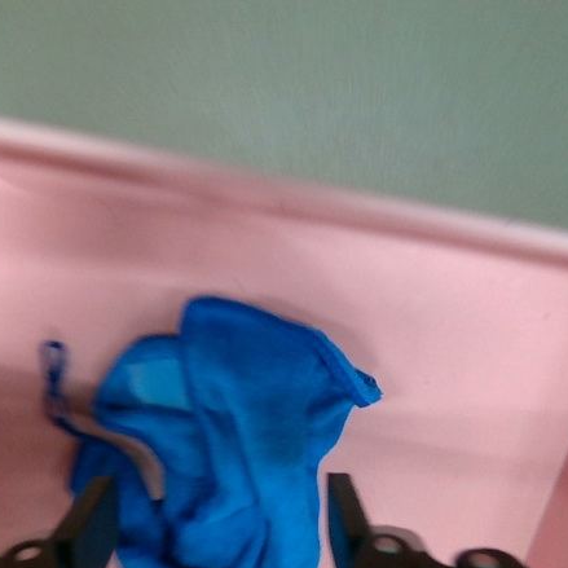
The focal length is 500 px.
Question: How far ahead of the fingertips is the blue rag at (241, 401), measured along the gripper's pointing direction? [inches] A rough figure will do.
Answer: 2

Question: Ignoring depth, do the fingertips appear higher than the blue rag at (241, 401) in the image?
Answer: no

